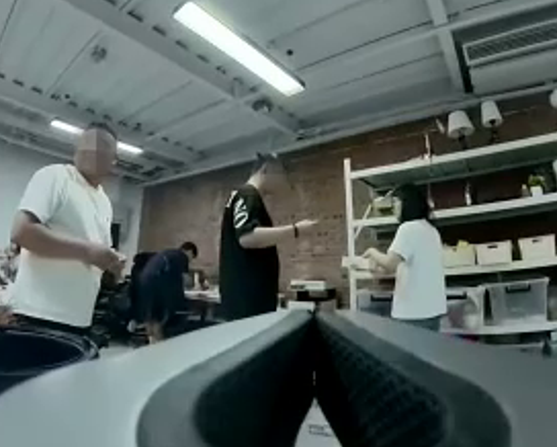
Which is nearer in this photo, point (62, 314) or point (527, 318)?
point (62, 314)

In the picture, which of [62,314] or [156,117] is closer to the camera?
[62,314]

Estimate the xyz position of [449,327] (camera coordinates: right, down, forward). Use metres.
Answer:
(1.118, 0.732, 1.898)

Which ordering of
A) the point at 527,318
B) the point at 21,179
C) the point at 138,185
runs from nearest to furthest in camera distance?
the point at 527,318 → the point at 21,179 → the point at 138,185

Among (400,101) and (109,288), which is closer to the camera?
(400,101)

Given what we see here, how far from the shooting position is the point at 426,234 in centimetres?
164.7

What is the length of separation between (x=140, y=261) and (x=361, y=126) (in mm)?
3101

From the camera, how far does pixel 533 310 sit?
1707 millimetres

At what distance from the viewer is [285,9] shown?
1919 millimetres

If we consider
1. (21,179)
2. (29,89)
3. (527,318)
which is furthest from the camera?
(21,179)

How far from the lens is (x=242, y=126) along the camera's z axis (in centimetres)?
396.3

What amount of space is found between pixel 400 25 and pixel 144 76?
8.223 ft

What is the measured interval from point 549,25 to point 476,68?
2.299ft

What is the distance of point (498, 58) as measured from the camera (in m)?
1.870

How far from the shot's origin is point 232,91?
2.855m

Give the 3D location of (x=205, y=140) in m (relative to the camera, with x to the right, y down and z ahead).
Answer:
(-1.108, -1.220, 4.481)

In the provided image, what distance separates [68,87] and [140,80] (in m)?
0.927

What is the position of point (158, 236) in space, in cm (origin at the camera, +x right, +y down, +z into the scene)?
(-201.0, 26.1, 513.8)

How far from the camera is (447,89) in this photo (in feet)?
8.962

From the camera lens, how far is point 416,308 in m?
1.620

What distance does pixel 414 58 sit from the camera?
7.938ft

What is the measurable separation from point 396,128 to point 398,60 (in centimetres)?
79.6

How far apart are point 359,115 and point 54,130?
4086mm
